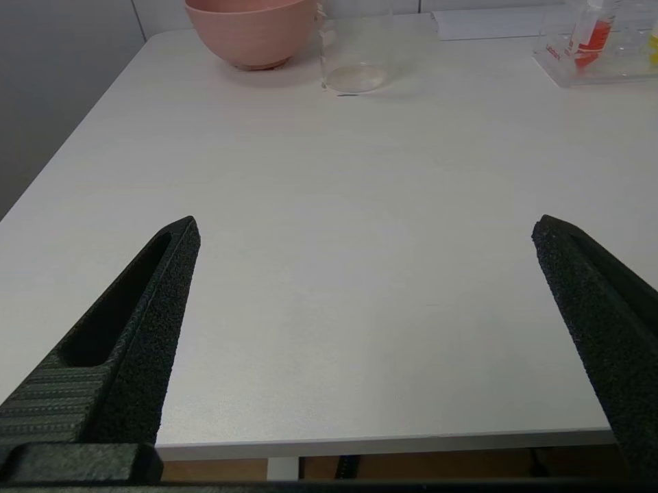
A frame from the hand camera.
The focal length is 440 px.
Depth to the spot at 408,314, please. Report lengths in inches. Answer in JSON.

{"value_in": 10.2}

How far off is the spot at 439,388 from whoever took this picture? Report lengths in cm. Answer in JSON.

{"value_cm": 22.6}

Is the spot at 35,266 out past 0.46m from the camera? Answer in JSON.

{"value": false}

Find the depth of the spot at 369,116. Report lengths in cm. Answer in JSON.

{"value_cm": 41.7}

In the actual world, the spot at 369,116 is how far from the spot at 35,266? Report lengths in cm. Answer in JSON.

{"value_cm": 30.0}

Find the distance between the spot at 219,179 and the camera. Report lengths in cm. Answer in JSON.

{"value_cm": 36.6}

